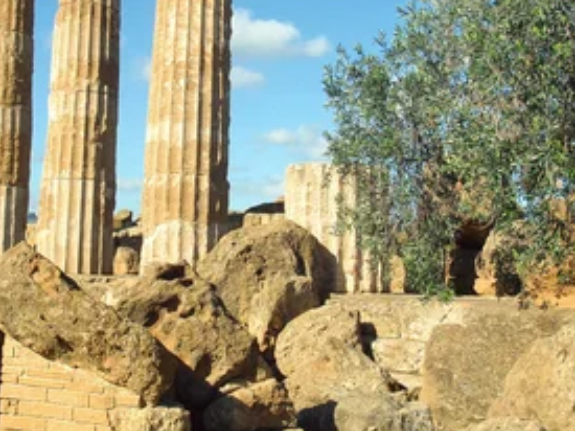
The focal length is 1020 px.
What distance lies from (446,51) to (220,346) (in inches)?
180

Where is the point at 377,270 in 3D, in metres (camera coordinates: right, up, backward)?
(1.17, -0.72, -13.60)

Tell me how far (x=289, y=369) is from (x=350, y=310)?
101cm

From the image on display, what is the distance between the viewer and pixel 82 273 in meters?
14.8

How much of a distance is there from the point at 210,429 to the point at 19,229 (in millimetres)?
9009

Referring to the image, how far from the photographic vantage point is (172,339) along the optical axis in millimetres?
9168

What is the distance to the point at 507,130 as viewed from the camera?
922 cm

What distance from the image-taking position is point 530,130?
29.6ft

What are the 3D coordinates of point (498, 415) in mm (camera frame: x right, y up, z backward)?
(1969, -1864, -9857)

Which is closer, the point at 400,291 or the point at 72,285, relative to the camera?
the point at 72,285

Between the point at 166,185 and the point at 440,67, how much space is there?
14.1 ft

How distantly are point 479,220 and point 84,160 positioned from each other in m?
6.49

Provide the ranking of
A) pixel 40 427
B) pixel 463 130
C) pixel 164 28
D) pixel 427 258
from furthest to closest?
pixel 164 28, pixel 427 258, pixel 463 130, pixel 40 427

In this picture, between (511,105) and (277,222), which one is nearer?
(511,105)

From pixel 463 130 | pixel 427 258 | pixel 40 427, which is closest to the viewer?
pixel 40 427

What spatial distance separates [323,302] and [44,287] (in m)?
5.44

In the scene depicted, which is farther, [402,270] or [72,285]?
[402,270]

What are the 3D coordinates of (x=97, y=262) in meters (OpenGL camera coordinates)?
(-2.82, -0.70, -15.02)

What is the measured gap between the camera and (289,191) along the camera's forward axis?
1445 centimetres

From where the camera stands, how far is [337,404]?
9.76 metres

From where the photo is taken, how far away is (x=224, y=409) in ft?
28.7

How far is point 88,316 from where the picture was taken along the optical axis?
7.97m

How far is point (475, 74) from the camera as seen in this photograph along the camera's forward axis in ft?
31.0
